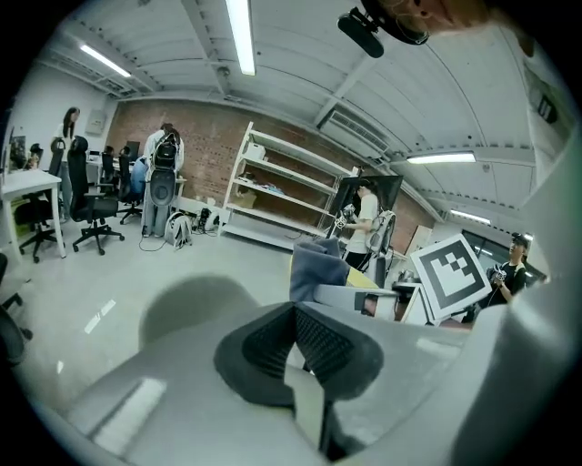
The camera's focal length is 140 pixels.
Input: How far off is the spot at x=306, y=233 from whoever took this picture in m?
Output: 3.09 m
Input: So is the spot at x=205, y=148 further from the camera than 5 m, would you say? Answer yes or no.
Output: no
Input: Camera-to-spot at x=297, y=283 range in m?
Output: 0.18 m
Input: Does the camera see the spot at x=274, y=298 at a greater distance than the spot at x=317, y=177? Answer yes or no.
Output: no
